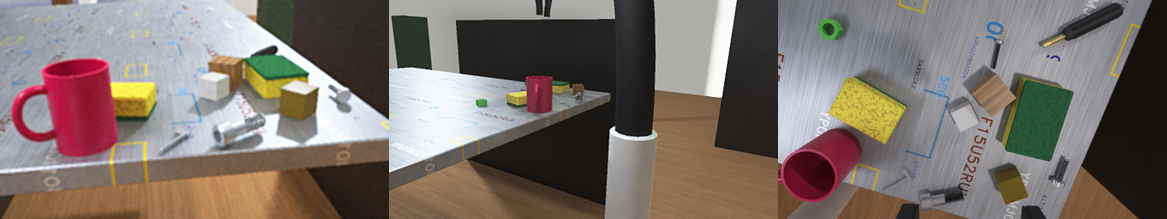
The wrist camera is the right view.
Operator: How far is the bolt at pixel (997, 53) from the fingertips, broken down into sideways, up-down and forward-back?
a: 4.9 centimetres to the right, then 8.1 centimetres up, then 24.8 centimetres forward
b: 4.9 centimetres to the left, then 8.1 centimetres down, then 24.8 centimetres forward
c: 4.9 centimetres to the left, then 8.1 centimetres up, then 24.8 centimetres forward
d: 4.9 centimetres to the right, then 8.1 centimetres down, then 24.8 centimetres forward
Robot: a
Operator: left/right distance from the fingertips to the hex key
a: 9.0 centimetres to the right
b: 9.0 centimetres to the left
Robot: b
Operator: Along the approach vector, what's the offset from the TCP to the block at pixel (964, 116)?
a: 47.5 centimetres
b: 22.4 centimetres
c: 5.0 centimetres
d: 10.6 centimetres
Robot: b
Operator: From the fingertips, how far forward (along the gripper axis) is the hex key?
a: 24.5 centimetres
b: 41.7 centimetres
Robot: a
